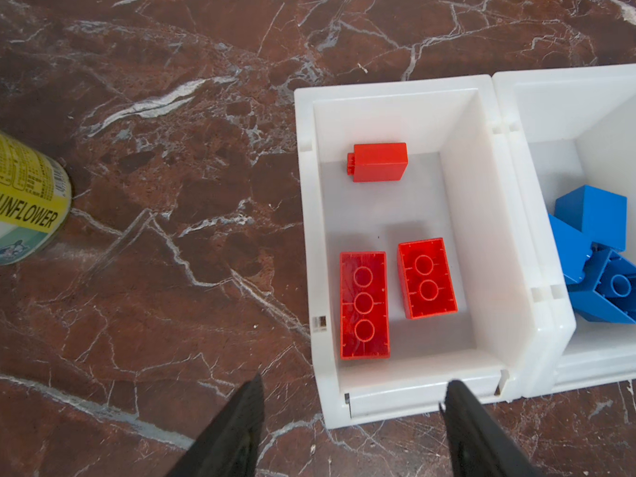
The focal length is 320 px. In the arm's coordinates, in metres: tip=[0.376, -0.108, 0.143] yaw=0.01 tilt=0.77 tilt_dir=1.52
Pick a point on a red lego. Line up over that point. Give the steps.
Red lego: pixel (425, 279)
Spot straight below the gripper: (343, 371)
Offset right in the image ≈ 0.057 m
Offset up in the image ≈ 0.047 m
Image right, in the arm's axes = (cos(yaw), sin(yaw)) = (cos(0.01), sin(0.01)) = (1.000, 0.010)
Image up, in the arm's axes = (-sin(yaw), cos(yaw)) = (-0.010, 1.000)
Move = offset right × image right + offset up × image up = 0.057 × (1.000, 0.010) + 0.047 × (-0.010, 1.000) = (0.057, 0.048) m
New position = tip + move = (0.376, -0.108) + (0.057, 0.048) = (0.433, -0.060) m
Distance to move = √(0.057² + 0.048²) = 0.075 m
Already lined up (within 0.02 m)? 0.075 ≥ 0.02, so no
